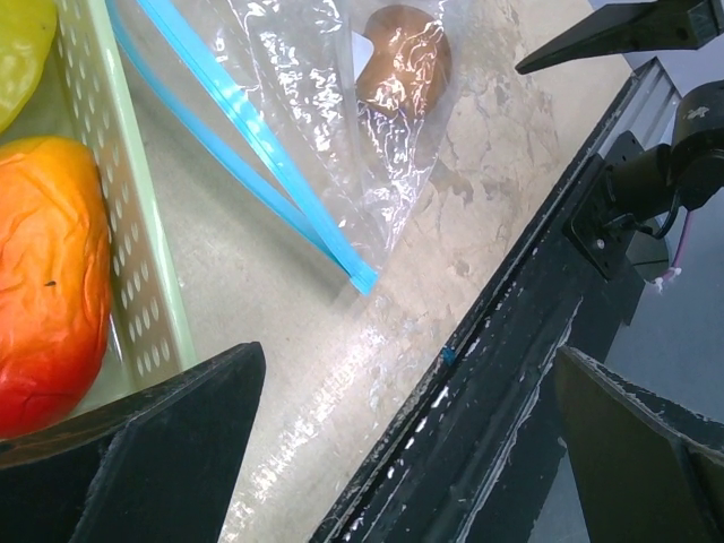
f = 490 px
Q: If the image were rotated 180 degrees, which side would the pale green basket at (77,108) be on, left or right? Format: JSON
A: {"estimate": "right"}
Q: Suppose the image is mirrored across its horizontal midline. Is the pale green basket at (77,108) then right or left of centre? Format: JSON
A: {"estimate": "left"}
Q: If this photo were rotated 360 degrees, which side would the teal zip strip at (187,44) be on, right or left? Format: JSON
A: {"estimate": "left"}
